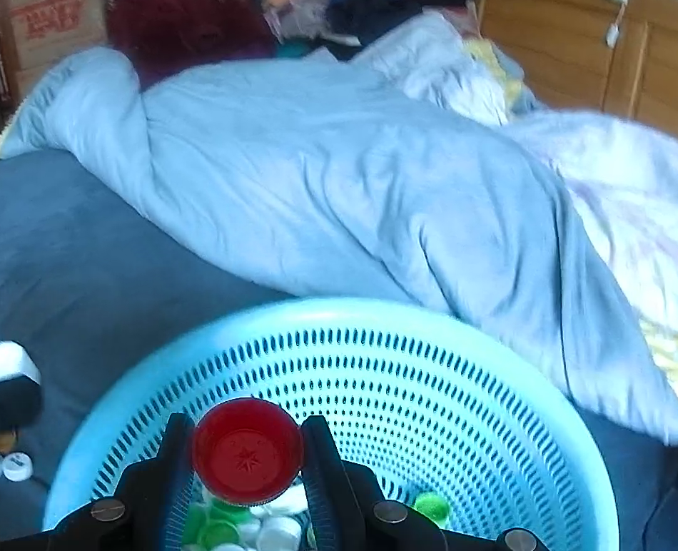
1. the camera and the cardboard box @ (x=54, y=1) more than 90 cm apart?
yes
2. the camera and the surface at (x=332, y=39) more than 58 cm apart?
yes
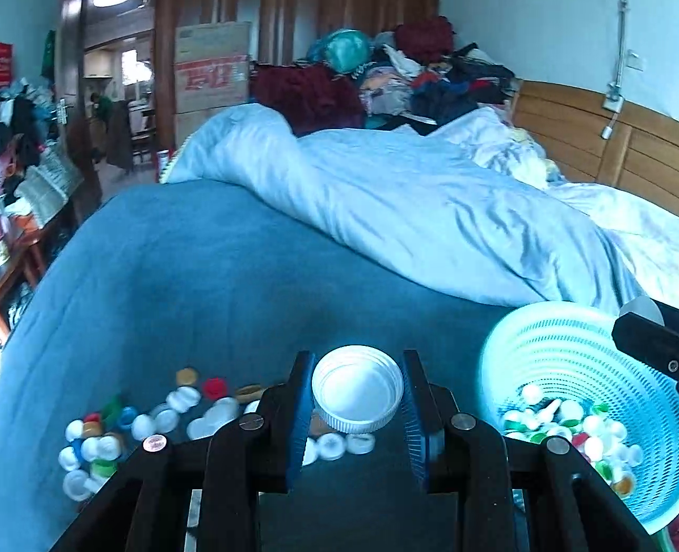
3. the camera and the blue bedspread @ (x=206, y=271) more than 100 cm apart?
no
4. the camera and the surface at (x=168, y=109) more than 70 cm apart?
yes
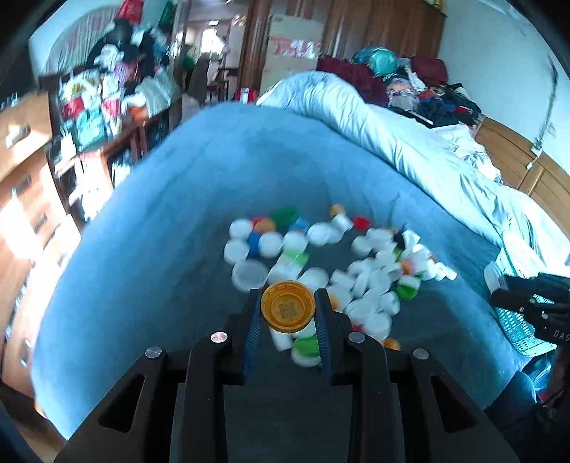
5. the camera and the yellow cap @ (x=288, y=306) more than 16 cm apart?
no
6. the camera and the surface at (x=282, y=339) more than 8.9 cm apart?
yes
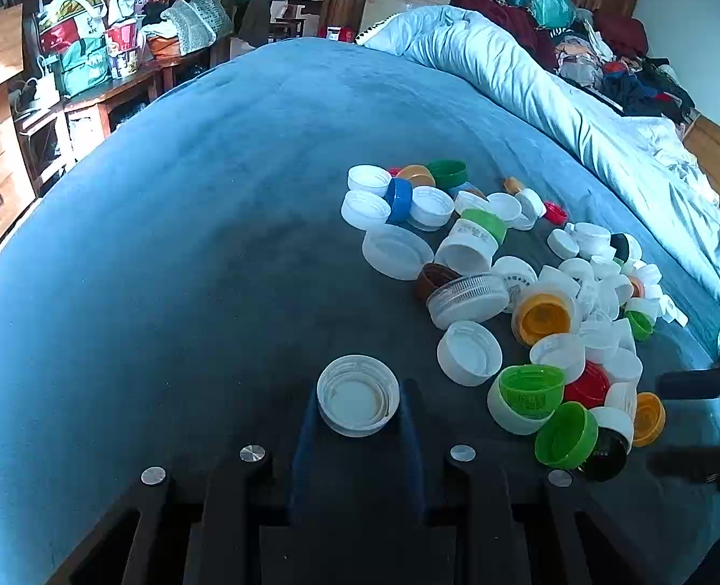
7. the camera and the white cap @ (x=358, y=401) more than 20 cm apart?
no
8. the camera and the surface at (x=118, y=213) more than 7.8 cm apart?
yes
